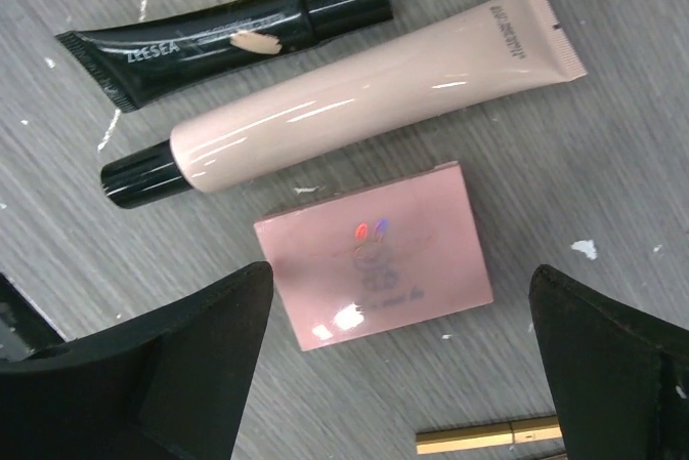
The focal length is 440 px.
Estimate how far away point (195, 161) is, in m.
0.13
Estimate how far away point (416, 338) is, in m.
0.17
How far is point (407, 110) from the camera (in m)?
0.14
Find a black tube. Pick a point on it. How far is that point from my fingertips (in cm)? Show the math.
Where the fingertips would meet: at (397, 273), depth ≈ 14.9 cm
Black tube: at (144, 59), depth ≈ 13.1 cm
Forward = object depth - fingertip depth = 13.1 - 14.9 = -1.8 cm
Right of the fingertips ≈ -7.5 cm
Down from the fingertips ≈ -6.6 cm
Straight-line distance = √(forward² + right² + down²) = √((-1.8)² + (-7.5)² + (-6.6)²) = 10.2 cm
